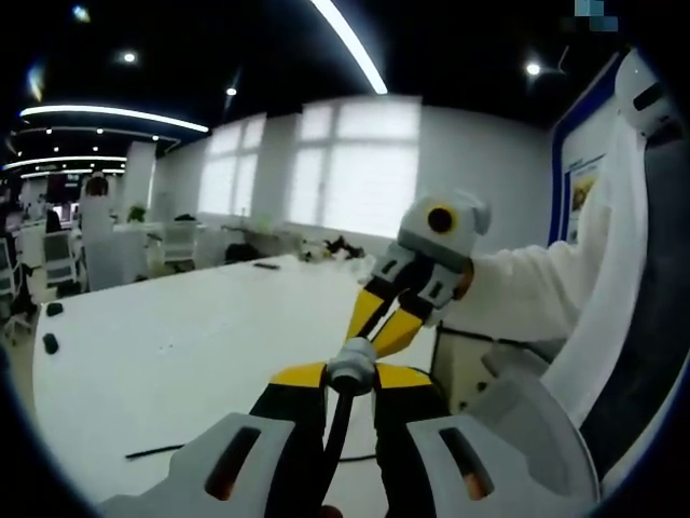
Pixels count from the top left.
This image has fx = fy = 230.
[request] What's the camera's distance to the spot at (303, 142)?
(1) 1.39 metres
(2) 0.74 metres
(3) 2.60 metres
(4) 4.86 metres
[reply] (3) 2.60 metres
[request] Is the spot at (263, 208) in excess of 2 metres from the lens?
(1) No
(2) Yes
[reply] (2) Yes
[request] Check whether the distance from the camera to the spot at (275, 309) is below 2 metres.
(1) Yes
(2) No
[reply] (1) Yes
[request] From the camera, how far is the spot at (187, 187)?
(1) 6.35 metres
(2) 3.58 metres
[reply] (2) 3.58 metres
[request] Work out how far the spot at (425, 228) is from the camera's viewpoint.
(1) 0.02 metres
(2) 0.05 metres
(3) 0.10 metres
(4) 0.21 metres
[reply] (4) 0.21 metres
[request] Can you tell how far the spot at (201, 340) is from the camera?
(1) 0.51 metres
(2) 0.98 metres
[reply] (1) 0.51 metres
[request] The spot at (317, 242) — depth?
(1) 1.73 metres
(2) 13.48 metres
(3) 6.80 metres
(4) 3.43 metres
[reply] (1) 1.73 metres
[request] how far is the spot at (201, 340) from the spot at (275, 309) in real life
(1) 0.33 metres
(2) 0.17 metres
[reply] (1) 0.33 metres
